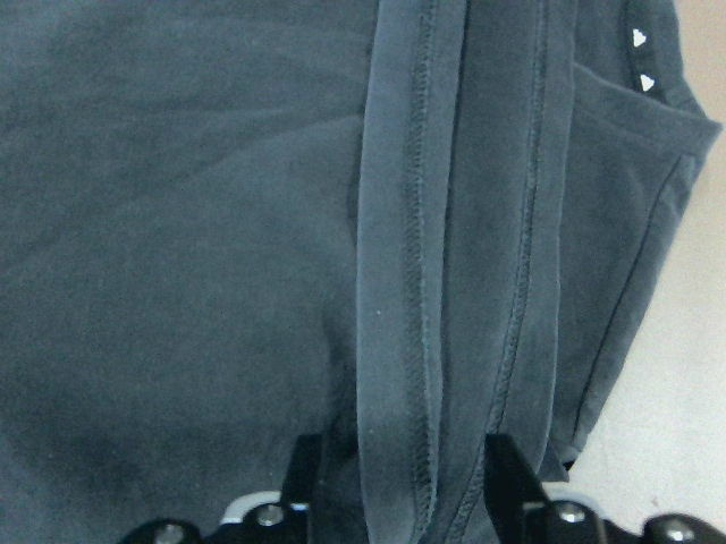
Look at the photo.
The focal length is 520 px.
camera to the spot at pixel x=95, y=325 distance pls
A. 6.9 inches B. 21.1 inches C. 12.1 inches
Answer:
A
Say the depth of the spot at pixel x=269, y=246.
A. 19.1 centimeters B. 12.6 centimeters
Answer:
A
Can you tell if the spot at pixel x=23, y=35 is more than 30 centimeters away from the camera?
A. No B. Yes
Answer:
A
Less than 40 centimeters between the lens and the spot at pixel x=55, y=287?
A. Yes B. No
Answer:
A
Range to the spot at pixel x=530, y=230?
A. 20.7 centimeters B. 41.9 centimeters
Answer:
A
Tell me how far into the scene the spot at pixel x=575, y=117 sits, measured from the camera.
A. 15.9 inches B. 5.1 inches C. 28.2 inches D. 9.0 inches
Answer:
D
